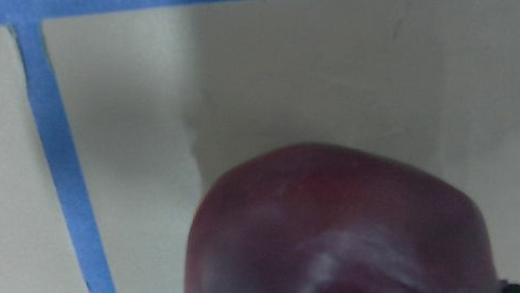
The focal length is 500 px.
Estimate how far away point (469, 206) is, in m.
0.16
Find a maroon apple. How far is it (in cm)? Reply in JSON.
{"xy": [337, 259], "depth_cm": 12.9}
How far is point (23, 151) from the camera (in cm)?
16.0
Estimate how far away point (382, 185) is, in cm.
14.5
